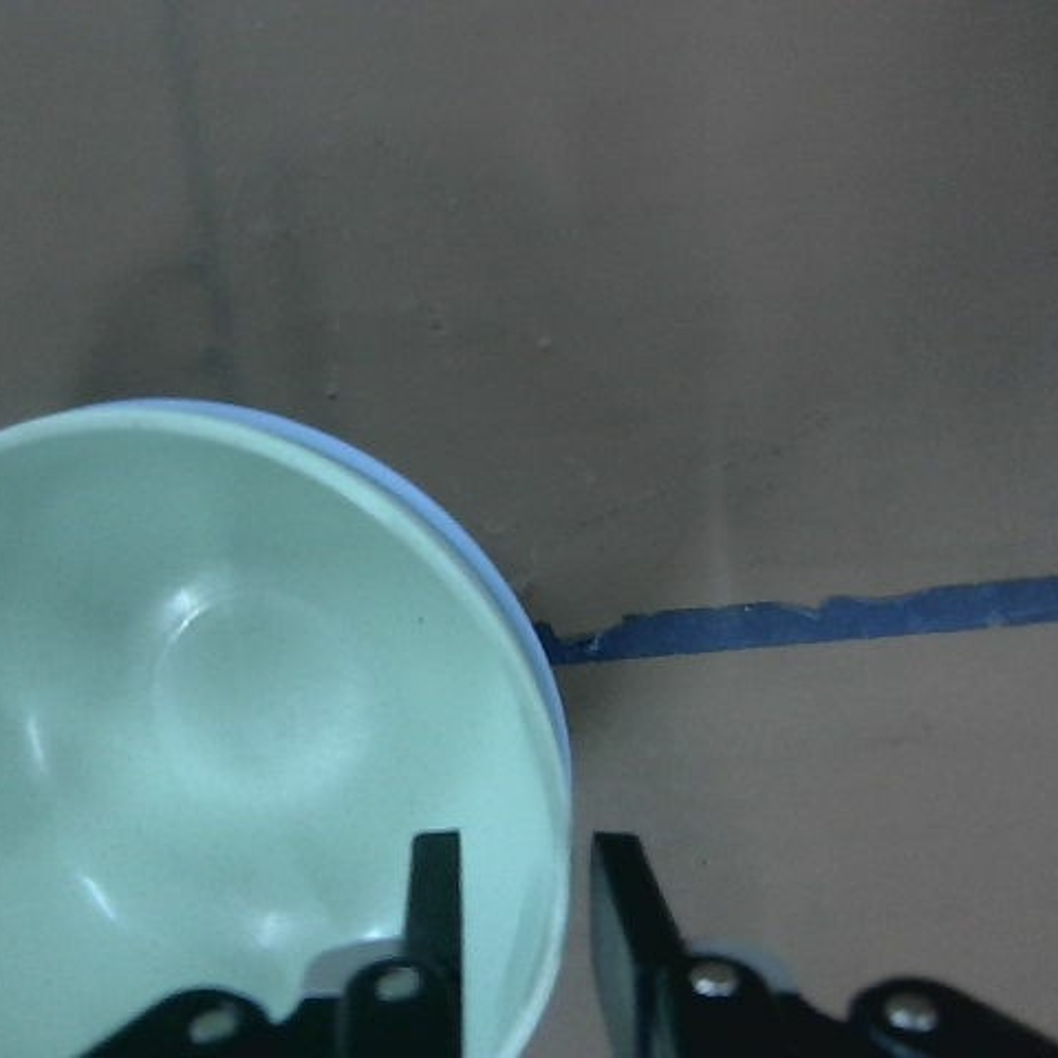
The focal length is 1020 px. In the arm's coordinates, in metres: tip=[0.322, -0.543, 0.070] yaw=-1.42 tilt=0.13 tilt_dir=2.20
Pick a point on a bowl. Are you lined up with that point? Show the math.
Bowl: pixel (153, 671)
Going straight down, the gripper lands at: (535, 812)
Gap right in the picture: about -0.081 m
Gap up in the picture: about 0.020 m
Picture right, in the arm's axes = (cos(yaw), sin(yaw)) = (cos(-1.42), sin(-1.42)) = (0.150, -0.989)
Picture up, in the arm's axes = (-sin(yaw), cos(yaw)) = (0.989, 0.150)
Move = gap right * picture right + gap up * picture up = -0.081 * (0.150, -0.989) + 0.020 * (0.989, 0.150) = (0.008, 0.083) m
New position = tip + move = (0.322, -0.543) + (0.008, 0.083) = (0.330, -0.460) m
Distance to move = sqrt(0.008^2 + 0.083^2) = 0.083 m
Lined up (within 0.02 m)? 0.083 >= 0.02, so no
